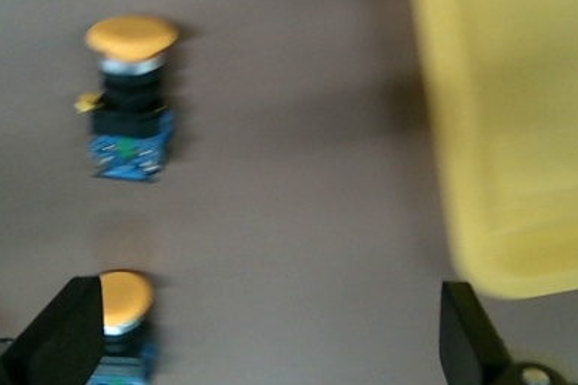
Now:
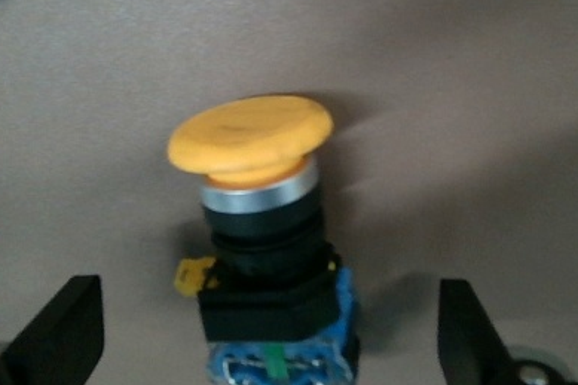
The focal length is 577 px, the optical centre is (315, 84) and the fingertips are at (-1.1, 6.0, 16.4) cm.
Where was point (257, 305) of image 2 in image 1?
[122, 118]
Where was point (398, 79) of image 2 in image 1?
[215, 21]
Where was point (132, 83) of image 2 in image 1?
out of view
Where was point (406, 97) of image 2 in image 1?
[220, 31]
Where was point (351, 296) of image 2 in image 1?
[170, 126]
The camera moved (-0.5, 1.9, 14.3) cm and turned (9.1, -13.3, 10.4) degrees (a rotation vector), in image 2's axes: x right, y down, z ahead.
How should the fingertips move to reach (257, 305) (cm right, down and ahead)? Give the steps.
In image 1: (122, 118)
Lens distortion: small
With the camera's turn undone = (122, 118) rotated by (-9.1, 13.3, -10.4) degrees = (276, 230)
Disparity in y = 230 - 305 = -75 px
Pixels from centre = 230 - 84 = 146 px
Depth = (focal length * move down - pixels from centre * move ahead) / disparity = (577 * 1.9 - 146 * 14.3) / (-75) = (1096.3 - 2087.8) / (-75) = -991.5 / (-75) = 13.2 cm
Right of the camera = (x - centre x) * depth / focal length = (257 - 315) * 13.2 / 577 = -1.3 cm
Down from the camera = (y - centre y) * depth / focal length = (305 - 84) * 13.2 / 577 = 5.1 cm
From the fingertips = (right, down, depth) - fingertips = (-1.3, 5.1, 13.2) - (-1.1, 6.0, 16.4) = (-0.2, -0.9, -3.2) cm
Between the fingers? maybe
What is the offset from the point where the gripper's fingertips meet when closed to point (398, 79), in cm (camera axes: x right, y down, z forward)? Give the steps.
In image 1: (215, 21)
Lens distortion: small
With the camera's turn undone = (215, 21) rotated by (-9.1, 13.3, -10.4) degrees = (348, 120)
Disparity in x = 348 - 398 = -50 px
Pixels from centre = 348 - 315 = 33 px
Depth = (focal length * move right - pixels from centre * move ahead) / disparity = (577 * (-0.5) - 33 * 14.3) / (-50) = (-288.5 - 471.9) / (-50) = -760.4 / (-50) = 15.2 cm
Right of the camera = (x - centre x) * depth / focal length = (398 - 315) * 15.2 / 577 = 2.2 cm
Down from the camera = (y - centre y) * depth / focal length = (79 - 84) * 15.2 / 577 = -0.1 cm
From the fingertips = (right, down, depth) - fingertips = (2.2, -0.1, 15.2) - (-1.1, 6.0, 16.4) = (3.3, -6.1, -1.2) cm
Between the fingers? no
